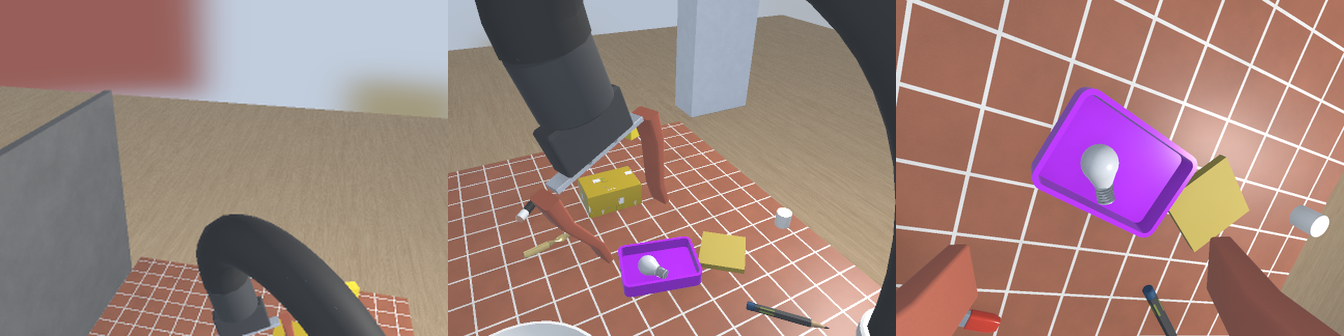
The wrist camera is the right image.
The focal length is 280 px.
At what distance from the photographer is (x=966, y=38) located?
168 mm

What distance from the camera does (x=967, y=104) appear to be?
0.18 metres

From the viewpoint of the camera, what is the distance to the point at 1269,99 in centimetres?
25.4

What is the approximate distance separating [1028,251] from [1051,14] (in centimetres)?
17.2

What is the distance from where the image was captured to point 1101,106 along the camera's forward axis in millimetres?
204

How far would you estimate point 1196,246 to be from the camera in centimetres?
26.9

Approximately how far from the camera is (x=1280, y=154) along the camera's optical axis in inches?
10.95

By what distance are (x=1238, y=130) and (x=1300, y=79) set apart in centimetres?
7.4

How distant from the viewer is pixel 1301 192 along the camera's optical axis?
1.002 ft

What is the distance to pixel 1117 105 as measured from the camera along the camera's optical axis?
0.620 ft

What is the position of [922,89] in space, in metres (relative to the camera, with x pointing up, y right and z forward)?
(0.047, -0.119, 0.168)

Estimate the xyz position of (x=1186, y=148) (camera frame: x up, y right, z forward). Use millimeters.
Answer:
(16, 56, 242)

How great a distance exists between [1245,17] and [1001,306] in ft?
0.99

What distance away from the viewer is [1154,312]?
282 millimetres

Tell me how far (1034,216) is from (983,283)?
0.07m

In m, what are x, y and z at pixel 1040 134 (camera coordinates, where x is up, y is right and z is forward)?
(0.024, -0.056, 0.199)
